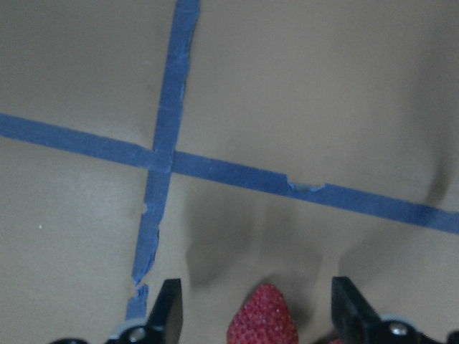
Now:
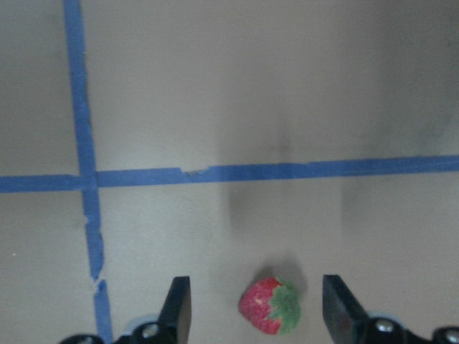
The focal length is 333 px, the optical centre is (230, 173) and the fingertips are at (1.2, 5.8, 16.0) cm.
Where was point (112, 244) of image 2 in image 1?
[170, 247]
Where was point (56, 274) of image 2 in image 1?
[88, 264]
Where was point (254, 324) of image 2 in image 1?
out of view
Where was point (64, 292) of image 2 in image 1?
[93, 287]
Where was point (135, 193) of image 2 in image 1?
[219, 192]
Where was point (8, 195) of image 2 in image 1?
[49, 150]
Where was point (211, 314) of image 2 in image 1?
out of view
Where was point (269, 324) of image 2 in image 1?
out of view
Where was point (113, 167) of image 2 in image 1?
[199, 151]
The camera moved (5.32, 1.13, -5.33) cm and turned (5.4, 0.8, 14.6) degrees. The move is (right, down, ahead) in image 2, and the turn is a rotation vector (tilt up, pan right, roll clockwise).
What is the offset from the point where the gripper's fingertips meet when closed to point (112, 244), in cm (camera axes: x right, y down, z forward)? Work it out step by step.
In image 1: (170, 247)
Lens distortion: small
With the camera's turn undone = (170, 247) rotated by (-5.4, -0.8, -14.6) degrees = (189, 295)
Parallax in x = 189 - 112 = 77 px
Pixels from centre = 189 - 230 = -41 px
Depth = (focal length * move right - pixels from centre * move ahead) / parallax = (333 * 5.32 - (-41) * (-5.33)) / 77 = (1771.56 - 218.53) / 77 = 1553.03 / 77 = 20.2 cm
Right of the camera = (x - centre x) * depth / focal length = (112 - 230) * 20.2 / 333 = -7.2 cm
Down from the camera = (y - centre y) * depth / focal length = (244 - 173) * 20.2 / 333 = 4.3 cm
Offset = (right, down, depth) - fingertips = (-7.2, 4.3, 20.2) - (1.2, 5.8, 16.0) = (-8.4, -1.5, 4.2) cm
Between the fingers? no
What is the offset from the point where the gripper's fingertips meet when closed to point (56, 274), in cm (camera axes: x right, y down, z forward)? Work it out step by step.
In image 1: (88, 264)
Lens distortion: small
With the camera's turn undone = (88, 264) rotated by (-5.4, -0.8, -14.6) degrees = (110, 334)
Parallax in y = 334 - 274 = 60 px
Pixels from centre = 334 - 173 = 161 px
Depth = (focal length * move down - pixels from centre * move ahead) / parallax = (333 * 1.13 - 161 * (-5.33)) / 60 = (376.29 - (-858.13)) / 60 = 1234.42 / 60 = 20.6 cm
Right of the camera = (x - centre x) * depth / focal length = (56 - 230) * 20.6 / 333 = -10.8 cm
Down from the camera = (y - centre y) * depth / focal length = (274 - 173) * 20.6 / 333 = 6.2 cm
Offset = (right, down, depth) - fingertips = (-10.8, 6.2, 20.6) - (1.2, 5.8, 16.0) = (-12.0, 0.4, 4.6) cm
Between the fingers? no
